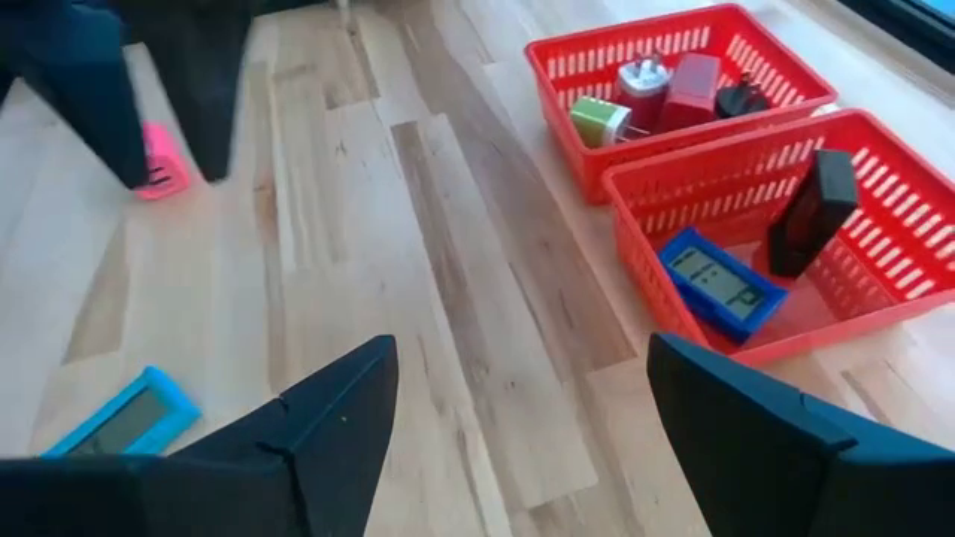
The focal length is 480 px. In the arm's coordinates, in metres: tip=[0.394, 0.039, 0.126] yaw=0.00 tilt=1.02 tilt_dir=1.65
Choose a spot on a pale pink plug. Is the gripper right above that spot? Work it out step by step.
Pale pink plug: at (164, 161)
Where the gripper would land: (550, 488)
Gap right in the image: about -0.242 m
Gap up in the image: about 0.202 m
Image right, in the arm's axes = (cos(yaw), sin(yaw)) = (cos(0.00), sin(0.00)) = (1.000, 0.000)
Image up, in the arm's axes = (-sin(yaw), cos(yaw)) = (0.000, 1.000)
Move = gap right * image right + gap up * image up = -0.242 * (1.000, 0.000) + 0.202 * (0.000, 1.000) = (-0.242, 0.202) m
Goal = tip + move = (0.394, 0.039) + (-0.242, 0.202) = (0.152, 0.241) m
Distance to move = sqrt((-0.242)^2 + 0.202^2) = 0.315 m
Lined up (within 0.02 m)? 0.315 >= 0.02, so no
